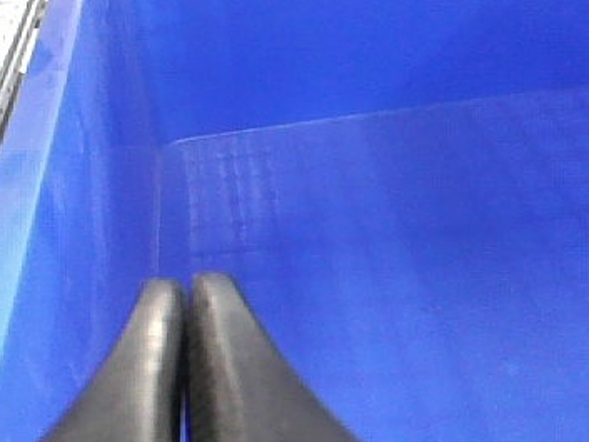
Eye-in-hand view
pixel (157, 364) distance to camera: 94 mm
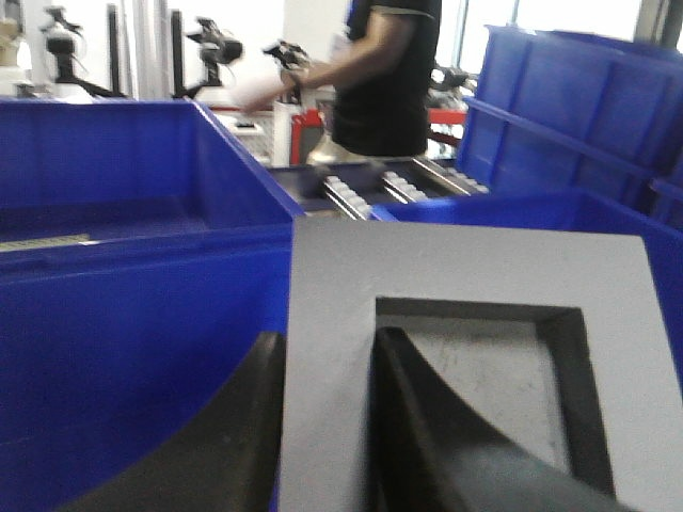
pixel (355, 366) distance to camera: 119 mm
